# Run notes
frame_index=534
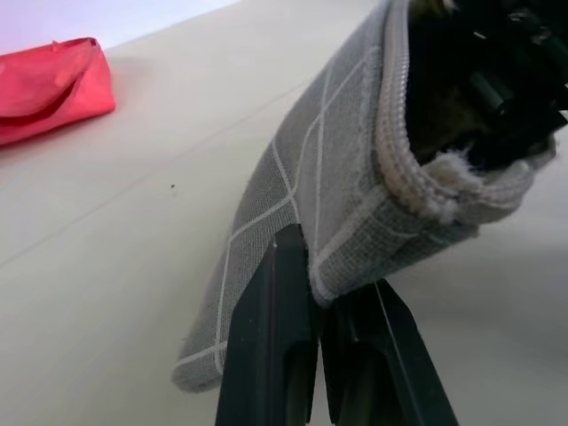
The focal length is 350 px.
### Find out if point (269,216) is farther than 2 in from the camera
yes

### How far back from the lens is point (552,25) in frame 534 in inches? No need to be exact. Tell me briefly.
Approximately 4 in.

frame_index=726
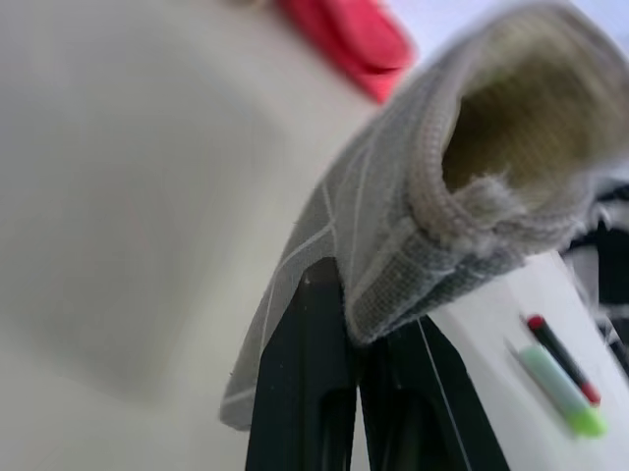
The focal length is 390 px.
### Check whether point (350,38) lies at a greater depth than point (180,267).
yes

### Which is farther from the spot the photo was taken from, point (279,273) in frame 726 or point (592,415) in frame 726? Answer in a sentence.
Point (592,415) in frame 726 is more distant.

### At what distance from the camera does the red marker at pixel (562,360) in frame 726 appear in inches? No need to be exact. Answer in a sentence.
Its depth is about 14 in.

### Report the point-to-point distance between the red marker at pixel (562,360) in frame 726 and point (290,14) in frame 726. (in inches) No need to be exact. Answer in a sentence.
I'd say 16 in.

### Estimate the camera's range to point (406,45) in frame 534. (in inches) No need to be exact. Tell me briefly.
Approximately 3 in.

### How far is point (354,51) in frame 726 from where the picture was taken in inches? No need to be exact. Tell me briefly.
Roughly 15 in from the viewpoint.

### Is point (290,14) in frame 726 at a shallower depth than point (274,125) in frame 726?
no

